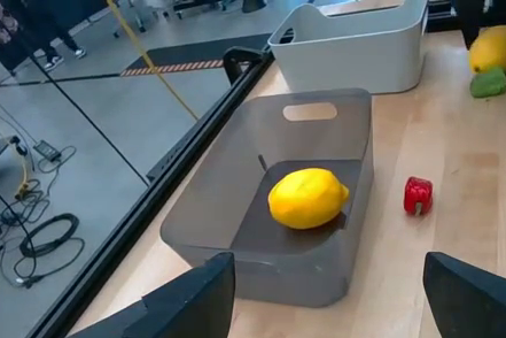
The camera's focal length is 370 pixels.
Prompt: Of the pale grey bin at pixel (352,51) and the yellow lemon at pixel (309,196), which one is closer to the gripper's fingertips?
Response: The yellow lemon.

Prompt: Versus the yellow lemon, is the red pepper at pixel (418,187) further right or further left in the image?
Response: Right.

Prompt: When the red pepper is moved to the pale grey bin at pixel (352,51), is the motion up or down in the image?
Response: Up.

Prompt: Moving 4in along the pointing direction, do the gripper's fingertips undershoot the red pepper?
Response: Yes.

